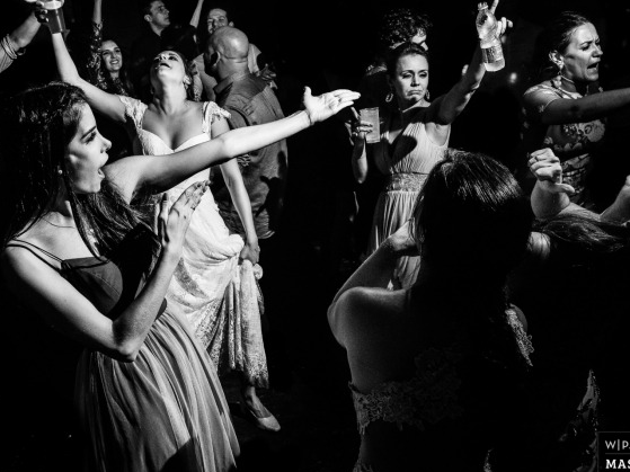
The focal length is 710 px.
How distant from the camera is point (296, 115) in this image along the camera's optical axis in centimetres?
213

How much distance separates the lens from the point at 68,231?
1.78m

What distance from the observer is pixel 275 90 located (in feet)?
14.6

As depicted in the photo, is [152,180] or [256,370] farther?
[256,370]

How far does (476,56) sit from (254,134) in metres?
1.17

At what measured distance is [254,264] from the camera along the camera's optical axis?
125 inches

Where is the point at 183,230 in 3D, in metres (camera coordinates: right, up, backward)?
(-0.31, 0.01, -1.67)

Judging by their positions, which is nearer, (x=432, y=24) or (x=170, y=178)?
(x=170, y=178)

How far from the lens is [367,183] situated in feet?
14.1

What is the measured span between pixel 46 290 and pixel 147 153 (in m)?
1.47

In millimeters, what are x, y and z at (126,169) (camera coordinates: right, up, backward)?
(-558, 197, -2077)

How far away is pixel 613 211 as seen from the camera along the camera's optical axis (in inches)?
80.3

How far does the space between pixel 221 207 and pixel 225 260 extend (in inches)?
29.0

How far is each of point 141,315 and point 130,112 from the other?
5.44ft

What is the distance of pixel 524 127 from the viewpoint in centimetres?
325

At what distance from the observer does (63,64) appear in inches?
117

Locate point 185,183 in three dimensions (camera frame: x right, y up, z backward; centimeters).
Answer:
(-56, 23, -303)

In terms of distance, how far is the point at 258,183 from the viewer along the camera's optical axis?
3.86m

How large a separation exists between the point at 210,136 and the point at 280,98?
4.98 ft

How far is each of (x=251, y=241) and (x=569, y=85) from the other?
5.03 feet

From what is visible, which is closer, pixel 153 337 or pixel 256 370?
pixel 153 337

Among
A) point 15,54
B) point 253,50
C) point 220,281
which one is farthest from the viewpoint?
point 253,50

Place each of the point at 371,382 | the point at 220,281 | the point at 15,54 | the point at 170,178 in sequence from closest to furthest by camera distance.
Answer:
the point at 371,382
the point at 170,178
the point at 220,281
the point at 15,54
